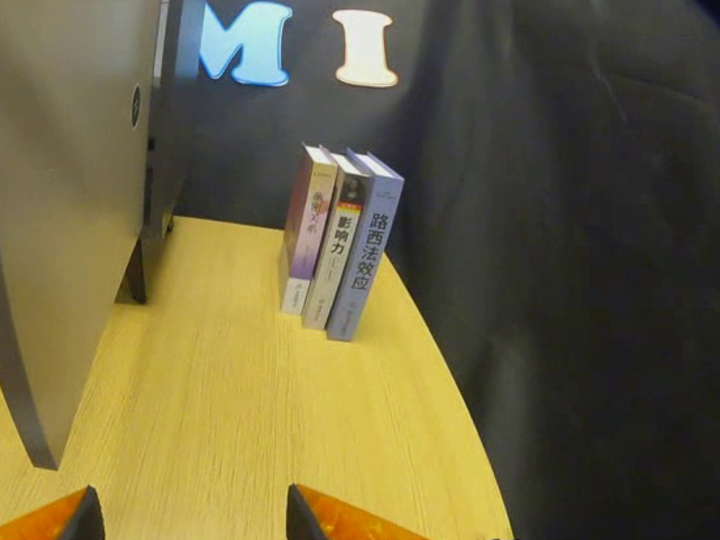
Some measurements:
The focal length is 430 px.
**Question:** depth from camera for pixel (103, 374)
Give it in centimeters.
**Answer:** About 35.7 cm from the camera.

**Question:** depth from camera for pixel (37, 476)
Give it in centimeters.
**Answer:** About 22.5 cm from the camera.

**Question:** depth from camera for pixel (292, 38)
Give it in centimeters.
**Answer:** About 87.6 cm from the camera.

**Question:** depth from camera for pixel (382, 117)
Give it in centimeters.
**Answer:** About 98.0 cm from the camera.

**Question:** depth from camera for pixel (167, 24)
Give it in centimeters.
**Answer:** About 33.5 cm from the camera.

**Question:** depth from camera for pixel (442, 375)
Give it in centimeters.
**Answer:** About 54.9 cm from the camera.

